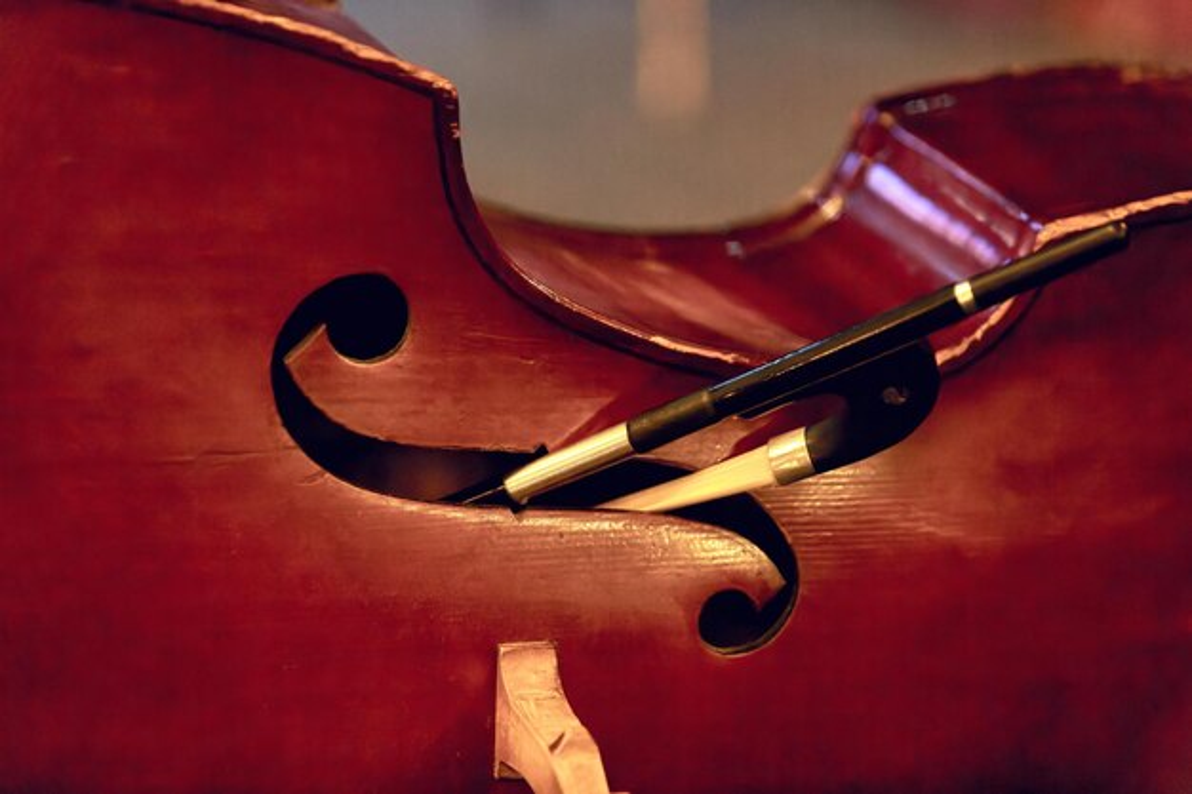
Quick question, how long is the f-hole @ (446, 473)? Reply in plain English.
Answer:
Physically, the f-hole @ (446, 473) is about 19.5 cm in length.
Please report the distance between the lens and the f-hole @ (446, 473). Reply in plain English.
Answer:
The f-hole @ (446, 473) sits 78.6 cm from the camera.
